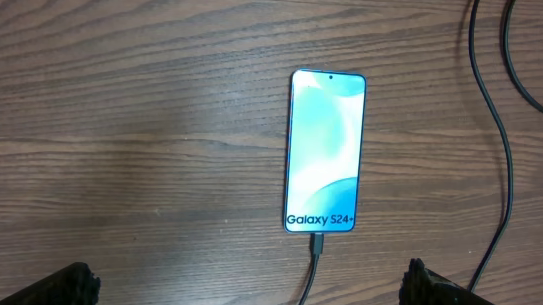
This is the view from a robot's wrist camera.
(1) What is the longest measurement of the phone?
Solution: 15.8 centimeters.
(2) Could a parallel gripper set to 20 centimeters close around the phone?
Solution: Yes.
